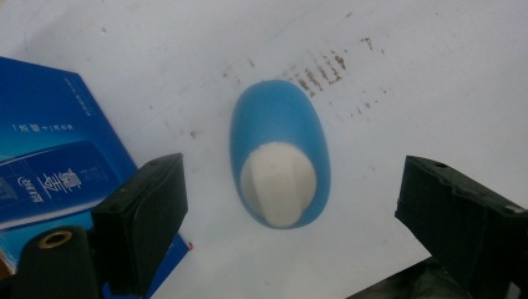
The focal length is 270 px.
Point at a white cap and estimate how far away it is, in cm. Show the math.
Pixel: (278, 176)
Edges: (249, 157), (306, 205)
Apparent span = sqrt((306 - 249)^2 + (205 - 157)^2) = 75 px
True span: about 3.1 cm
Distance from the camera = focal length * true span / apparent span = 270 * 3.1 / 75 = 11.2 cm
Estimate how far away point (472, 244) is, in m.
0.07
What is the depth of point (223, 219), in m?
0.32
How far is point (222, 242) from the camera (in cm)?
32.2
